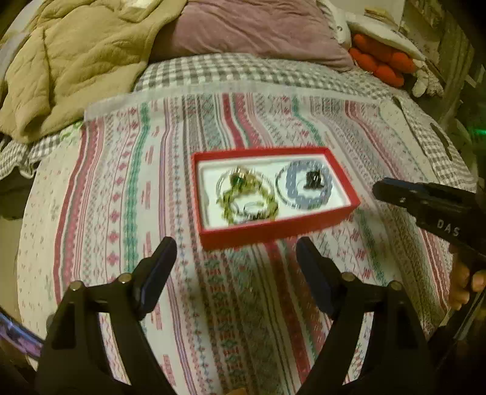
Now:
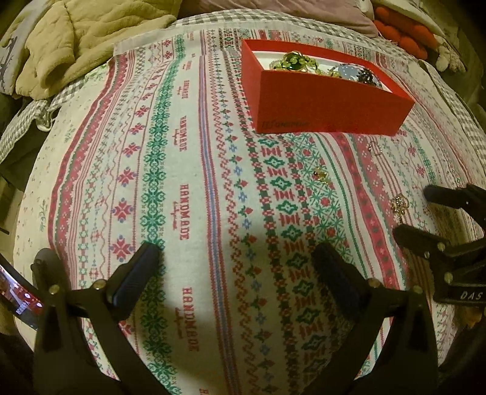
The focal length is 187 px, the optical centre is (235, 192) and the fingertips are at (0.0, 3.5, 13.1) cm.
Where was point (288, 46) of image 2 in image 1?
[238, 153]
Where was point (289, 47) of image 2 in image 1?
[239, 154]
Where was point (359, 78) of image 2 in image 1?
[307, 180]
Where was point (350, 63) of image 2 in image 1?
[304, 154]
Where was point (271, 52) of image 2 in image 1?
[220, 162]
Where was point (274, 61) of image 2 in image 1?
[223, 175]
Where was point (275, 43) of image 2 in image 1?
[225, 153]
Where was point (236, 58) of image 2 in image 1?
[193, 145]
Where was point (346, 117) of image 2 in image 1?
[284, 231]
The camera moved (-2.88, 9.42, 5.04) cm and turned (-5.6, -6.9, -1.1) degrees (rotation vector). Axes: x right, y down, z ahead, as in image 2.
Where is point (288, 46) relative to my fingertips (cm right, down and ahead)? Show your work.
Same point in image 1: (238, 153)
Lens distortion: too large to triangulate
Depth ≈ 15.2 cm
Right of the camera ≈ 5.8 cm
Down from the camera ≈ -15.9 cm
From the fingertips = (right, down, depth) - fingertips = (5.8, -15.9, 15.2) - (0.0, 3.5, 13.1) = (5.8, -19.4, 2.1) cm
Between the fingers? no
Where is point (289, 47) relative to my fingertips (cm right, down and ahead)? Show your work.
Same point in image 1: (239, 154)
Lens distortion: too large to triangulate
Depth ≈ 15.3 cm
Right of the camera ≈ 5.9 cm
Down from the camera ≈ -15.8 cm
From the fingertips = (right, down, depth) - fingertips = (5.9, -15.8, 15.3) - (0.0, 3.5, 13.1) = (5.9, -19.3, 2.2) cm
Between the fingers? no
